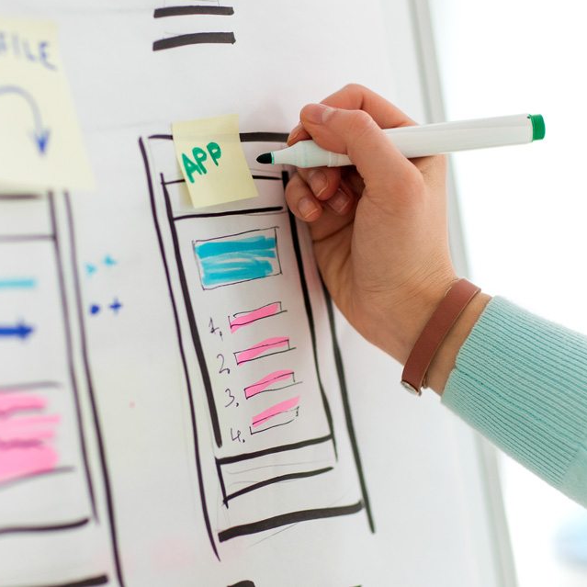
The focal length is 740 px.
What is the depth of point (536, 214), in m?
0.46
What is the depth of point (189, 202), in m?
0.30
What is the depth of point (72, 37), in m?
0.28
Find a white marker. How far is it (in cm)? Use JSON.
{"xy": [428, 141], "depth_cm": 33.2}
